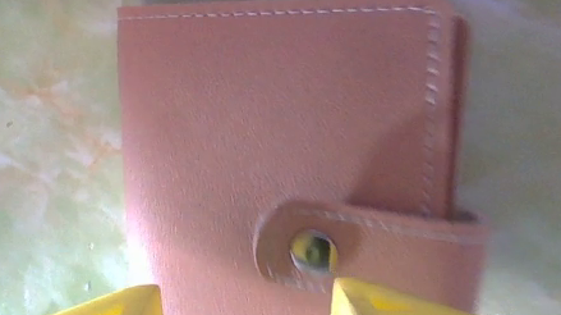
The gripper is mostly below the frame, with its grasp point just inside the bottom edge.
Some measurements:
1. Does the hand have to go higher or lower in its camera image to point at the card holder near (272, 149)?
Up
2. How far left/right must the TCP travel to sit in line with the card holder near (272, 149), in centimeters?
0.6 centimeters to the right
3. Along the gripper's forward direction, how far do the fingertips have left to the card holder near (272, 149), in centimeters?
2.9 centimeters
